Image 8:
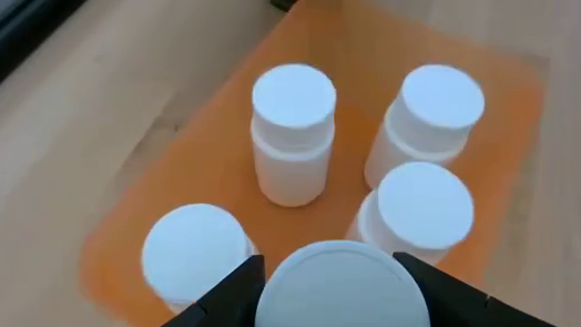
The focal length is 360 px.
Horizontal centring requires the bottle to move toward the right.
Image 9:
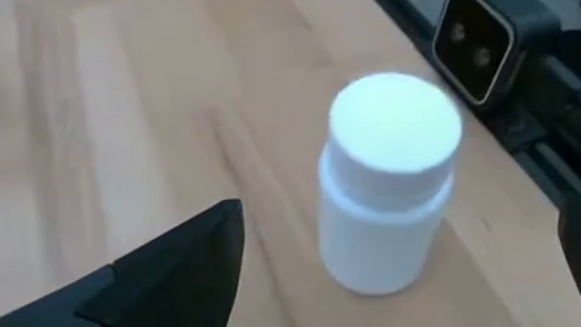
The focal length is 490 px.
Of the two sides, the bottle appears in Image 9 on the right.
